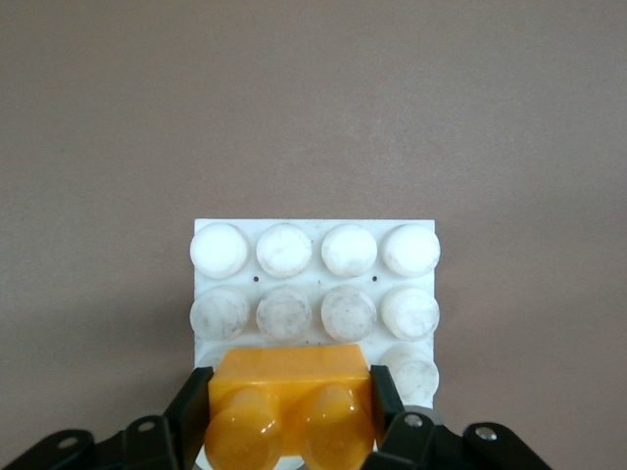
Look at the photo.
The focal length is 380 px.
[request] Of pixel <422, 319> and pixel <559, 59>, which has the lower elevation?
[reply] pixel <559, 59>
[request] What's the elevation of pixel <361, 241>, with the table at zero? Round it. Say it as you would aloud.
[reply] one inch
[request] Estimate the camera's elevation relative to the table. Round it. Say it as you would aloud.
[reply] eight inches
